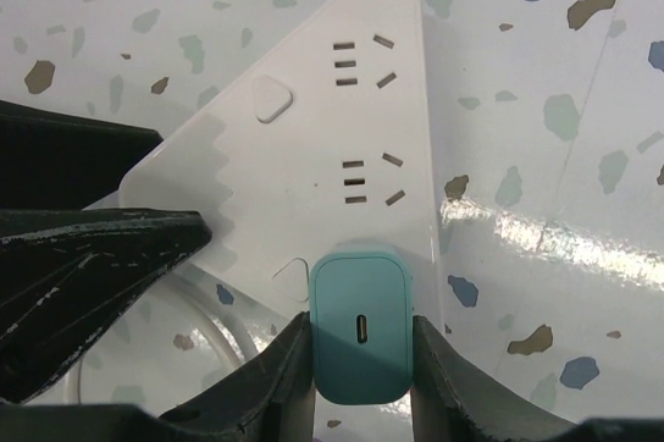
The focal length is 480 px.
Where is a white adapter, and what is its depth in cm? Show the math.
Pixel: (305, 161)
Edge pixels: (133, 168), (429, 145)
Apparent size = sqrt((429 - 133)^2 + (168 - 145)^2) = 297 px
Physical size: about 10.7 cm
Distance from the camera = focal length * physical size / apparent size = 480 * 10.7 / 297 = 17.3 cm
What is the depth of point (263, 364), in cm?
10.2
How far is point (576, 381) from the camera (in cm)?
19.5
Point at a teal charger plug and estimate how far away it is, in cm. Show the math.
Pixel: (360, 287)
Edge pixels: (358, 249), (365, 402)
Apparent size = sqrt((365 - 358)^2 + (402 - 249)^2) = 153 px
Physical size: about 4.2 cm
Distance from the camera = focal length * physical size / apparent size = 480 * 4.2 / 153 = 13.2 cm
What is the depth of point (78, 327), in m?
0.148
